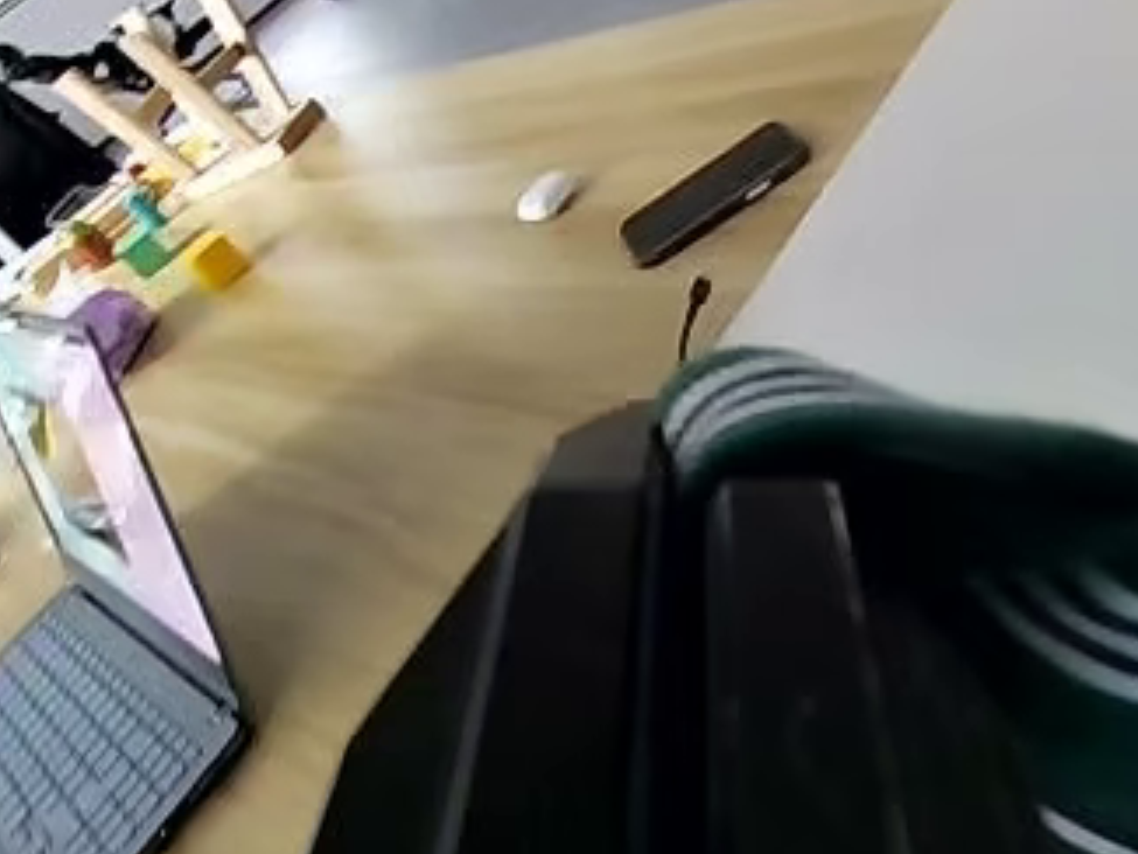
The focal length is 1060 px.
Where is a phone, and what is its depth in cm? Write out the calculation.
Position in the image: (733, 180)
Edges: (628, 251), (796, 138)
Size in the image = sqrt((796 - 628)**2 + (251 - 138)**2) = 202 px
True size ~ 13.7 cm
Depth = focal length * true size / size in the image = 1060 * 13.7 / 202 = 71.9 cm
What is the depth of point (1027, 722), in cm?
9.9
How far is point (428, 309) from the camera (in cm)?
82.3
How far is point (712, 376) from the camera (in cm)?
10.1
